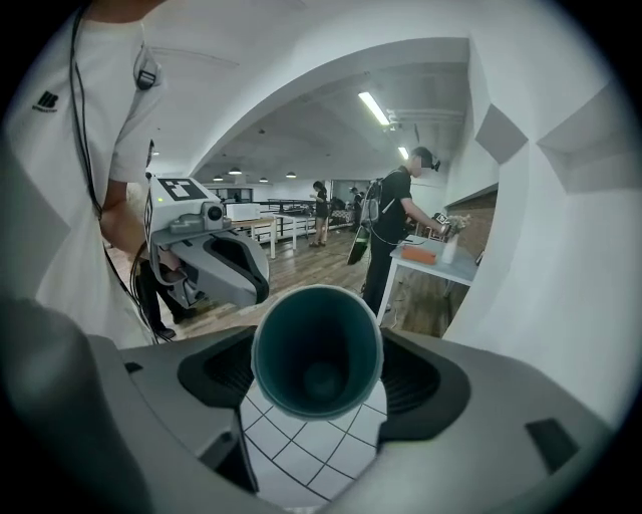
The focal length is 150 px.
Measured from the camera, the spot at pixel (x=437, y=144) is 313 cm away.
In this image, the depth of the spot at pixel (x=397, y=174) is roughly 108 cm.
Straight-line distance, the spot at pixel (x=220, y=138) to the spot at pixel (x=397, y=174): 280 cm.
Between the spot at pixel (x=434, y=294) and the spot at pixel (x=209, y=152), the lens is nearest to the spot at pixel (x=434, y=294).
